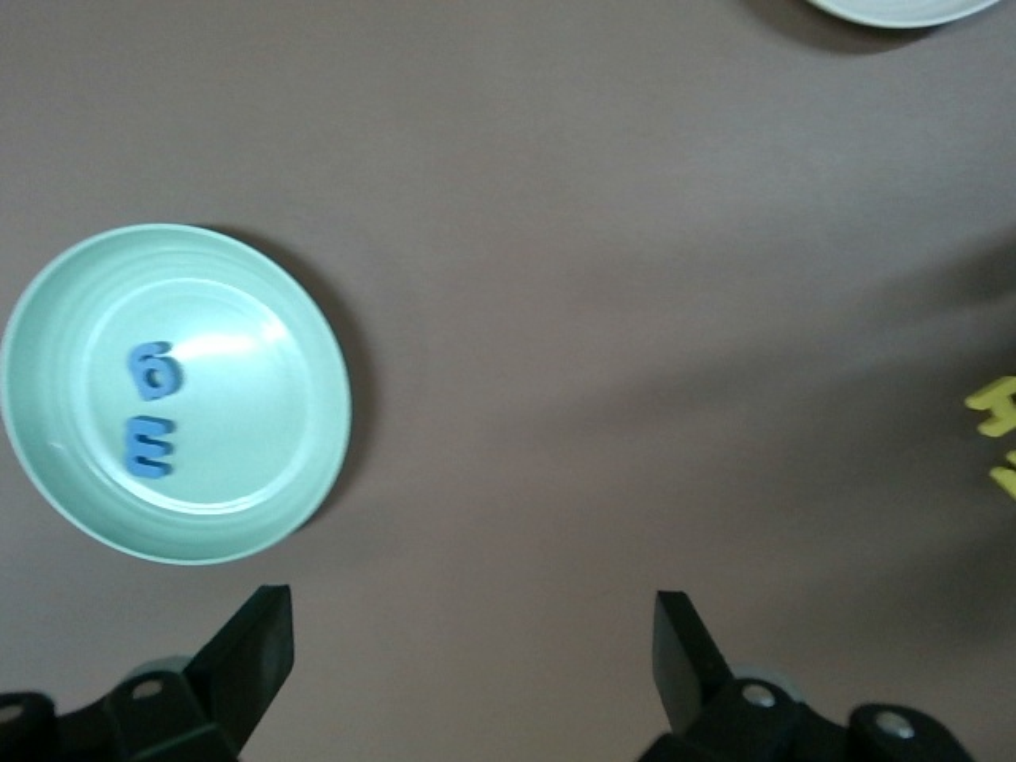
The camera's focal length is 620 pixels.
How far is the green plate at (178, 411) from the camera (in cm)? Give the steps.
Actual size ~ 19.8 cm
Edge pixels: (175, 226), (175, 562)
Size in pixels = 562 - 226 = 336 px
Distance = focal length * actual size / size in pixels = 620 * 19.8 / 336 = 36.5 cm
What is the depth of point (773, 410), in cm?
38.6
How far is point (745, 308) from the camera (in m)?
0.38
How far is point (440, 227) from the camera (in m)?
0.36
